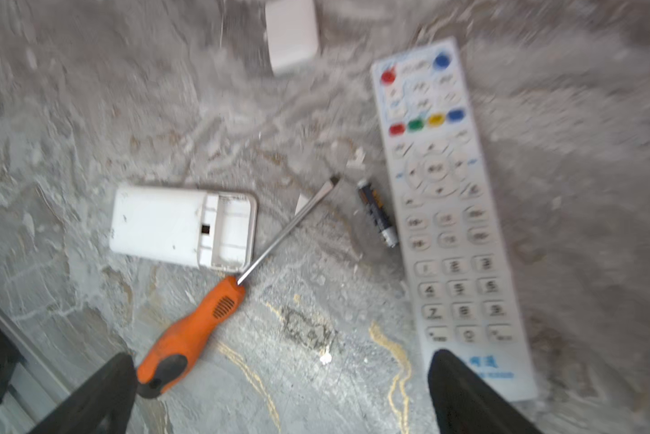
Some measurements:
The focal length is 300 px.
1. If you faced the camera, which of your ears, left or right, would be farther from the keypad remote?
A. left
B. right
B
2. With x increasing rightward, is the step dx from the image centre to the keypad remote positive?
A. yes
B. no
A
